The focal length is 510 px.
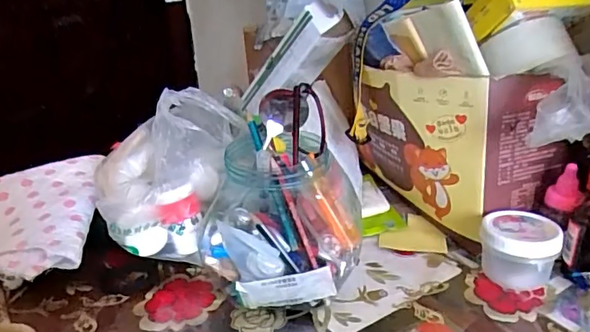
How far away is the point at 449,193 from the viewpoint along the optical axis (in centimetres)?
50.7

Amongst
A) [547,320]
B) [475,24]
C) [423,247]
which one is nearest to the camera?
[547,320]

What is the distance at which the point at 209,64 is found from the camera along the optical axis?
1462 mm

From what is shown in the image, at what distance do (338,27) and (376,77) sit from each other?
6.4cm

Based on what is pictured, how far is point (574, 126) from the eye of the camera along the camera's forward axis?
0.38 meters

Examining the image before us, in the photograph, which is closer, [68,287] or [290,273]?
[290,273]

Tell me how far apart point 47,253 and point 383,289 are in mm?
314

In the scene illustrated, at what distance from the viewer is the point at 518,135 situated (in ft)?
1.53

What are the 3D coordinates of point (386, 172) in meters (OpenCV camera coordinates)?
(0.109, 0.007, 0.613)

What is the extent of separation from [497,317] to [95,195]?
16.24 inches

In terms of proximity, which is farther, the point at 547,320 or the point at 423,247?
the point at 423,247

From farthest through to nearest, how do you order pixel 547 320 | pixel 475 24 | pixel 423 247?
pixel 423 247, pixel 475 24, pixel 547 320

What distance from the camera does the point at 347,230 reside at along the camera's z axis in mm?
420

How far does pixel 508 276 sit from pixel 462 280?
4.0 centimetres

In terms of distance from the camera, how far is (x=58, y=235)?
19.48 inches

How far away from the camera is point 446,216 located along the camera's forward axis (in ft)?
1.72

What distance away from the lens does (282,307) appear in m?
0.45

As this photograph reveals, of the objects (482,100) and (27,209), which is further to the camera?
(27,209)

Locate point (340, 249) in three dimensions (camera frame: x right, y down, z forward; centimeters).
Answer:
(3.8, 7.0, 42.9)

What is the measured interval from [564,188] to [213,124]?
0.34 meters

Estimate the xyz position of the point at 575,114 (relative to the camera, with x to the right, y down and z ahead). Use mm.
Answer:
(208, -38, 379)

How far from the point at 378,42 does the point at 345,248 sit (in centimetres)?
21.8

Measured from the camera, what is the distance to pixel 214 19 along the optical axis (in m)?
1.29
